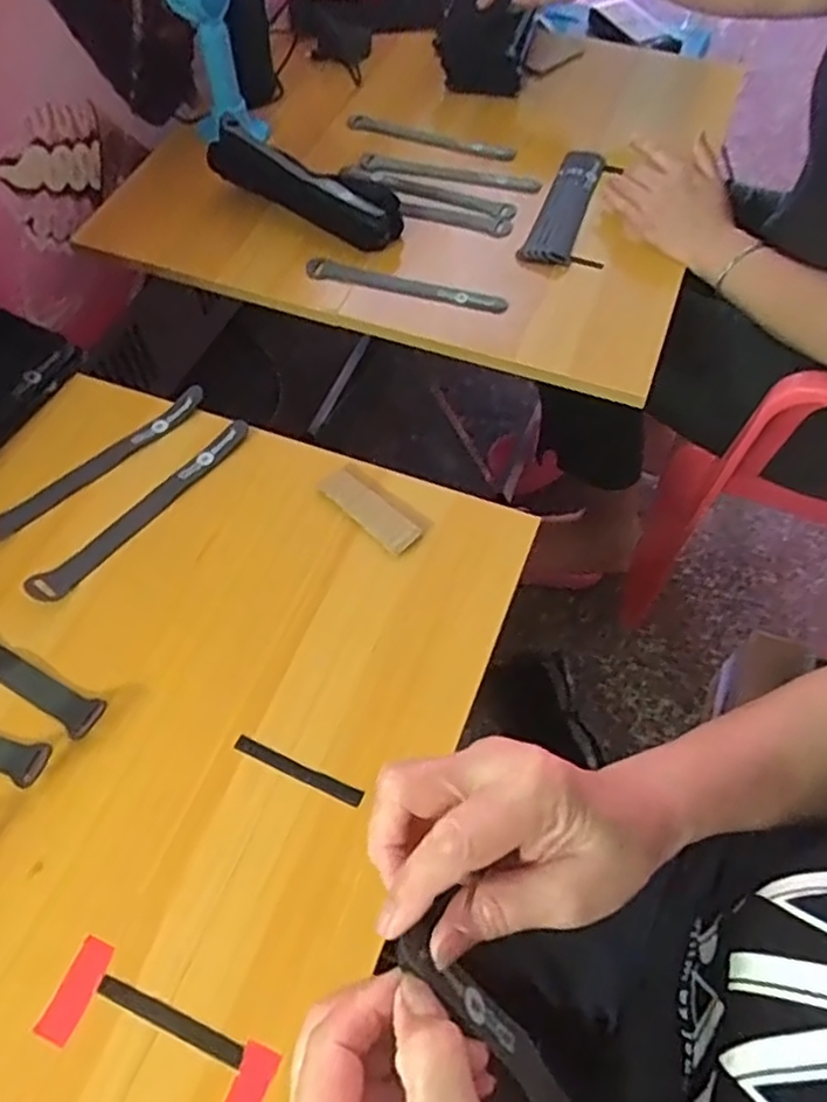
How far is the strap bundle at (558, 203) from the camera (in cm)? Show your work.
Edge pixels: (596, 153), (540, 264)
True size ≈ 12.9 cm
Apparent size = √((596 − 540)² + (264 − 153)²) = 124 px
Focal length ≈ 760 px
Distance = focal length × true size / apparent size = 760 × 12.9 / 124 = 79.1 cm
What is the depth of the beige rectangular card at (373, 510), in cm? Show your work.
Edge pixels: (333, 473), (414, 545)
True size ≈ 7.9 cm
Apparent size = √((414 − 333)² + (545 − 473)²) = 108 px
Distance = focal length × true size / apparent size = 760 × 7.9 / 108 = 55.6 cm
